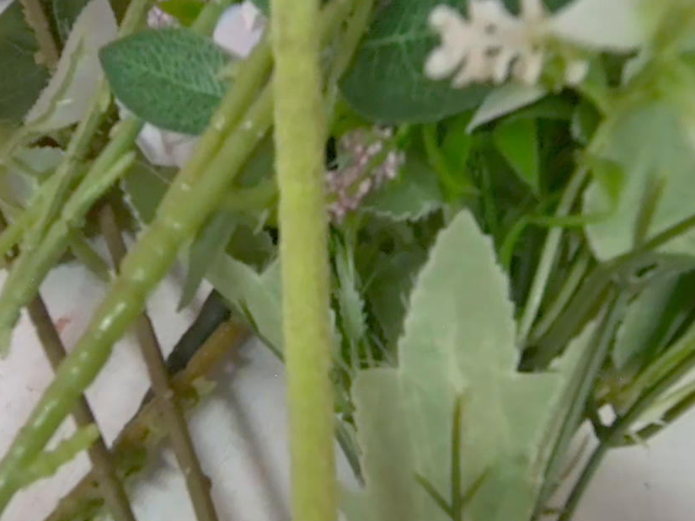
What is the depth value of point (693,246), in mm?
Looks like 82 mm.
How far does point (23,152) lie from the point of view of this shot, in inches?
About 5.8 in.
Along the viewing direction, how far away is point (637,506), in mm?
Its depth is about 127 mm.
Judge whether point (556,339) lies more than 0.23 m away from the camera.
No
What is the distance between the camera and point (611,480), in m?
0.129 m from the camera.
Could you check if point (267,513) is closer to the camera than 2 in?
No
